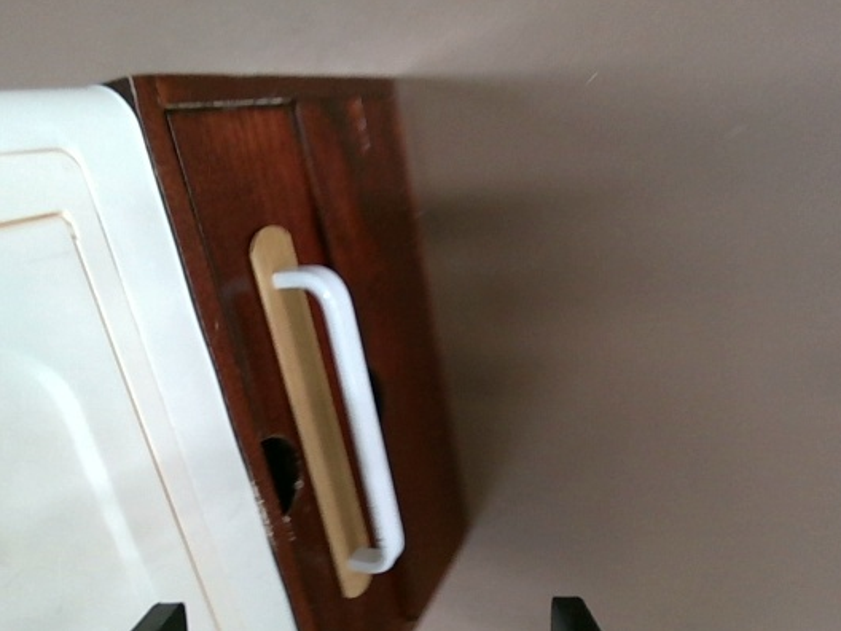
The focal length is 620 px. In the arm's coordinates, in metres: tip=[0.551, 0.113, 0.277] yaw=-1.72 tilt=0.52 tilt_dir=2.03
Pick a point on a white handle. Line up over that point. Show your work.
White handle: pixel (319, 281)
Spot straight below the gripper: (577, 285)
Gap right in the image: about -0.087 m
Gap up in the image: about 0.038 m
Image right, in the arm's axes = (cos(yaw), sin(yaw)) = (cos(-1.72), sin(-1.72)) = (-0.149, -0.989)
Image up, in the arm's axes = (-sin(yaw), cos(yaw)) = (0.989, -0.149)
Move = gap right * image right + gap up * image up = -0.087 * (-0.149, -0.989) + 0.038 * (0.989, -0.149) = (0.051, 0.080) m
New position = tip + move = (0.551, 0.113) + (0.051, 0.080) = (0.602, 0.193) m
Distance to move = sqrt(0.051^2 + 0.080^2) = 0.095 m
Lined up before the move (within 0.02 m)? 0.095 >= 0.02, so no
